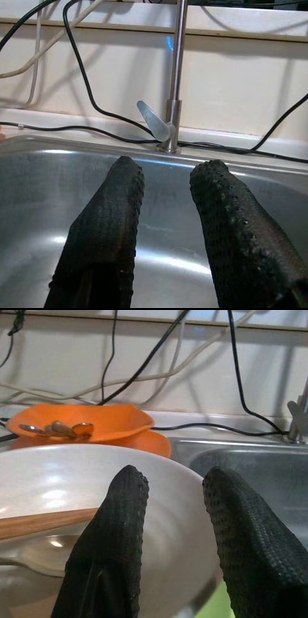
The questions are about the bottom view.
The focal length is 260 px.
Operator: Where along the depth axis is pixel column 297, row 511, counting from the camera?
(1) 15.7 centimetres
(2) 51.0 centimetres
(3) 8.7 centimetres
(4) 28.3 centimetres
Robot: (2)
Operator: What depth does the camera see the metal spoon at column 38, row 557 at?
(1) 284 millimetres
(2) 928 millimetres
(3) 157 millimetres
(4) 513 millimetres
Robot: (3)
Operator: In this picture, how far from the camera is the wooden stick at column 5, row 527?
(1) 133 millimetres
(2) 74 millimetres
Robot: (1)
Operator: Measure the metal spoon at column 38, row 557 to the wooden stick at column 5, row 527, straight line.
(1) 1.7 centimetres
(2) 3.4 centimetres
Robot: (2)
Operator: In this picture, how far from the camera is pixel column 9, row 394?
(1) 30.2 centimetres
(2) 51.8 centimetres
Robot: (2)
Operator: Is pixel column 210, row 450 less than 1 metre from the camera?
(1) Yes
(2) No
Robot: (1)
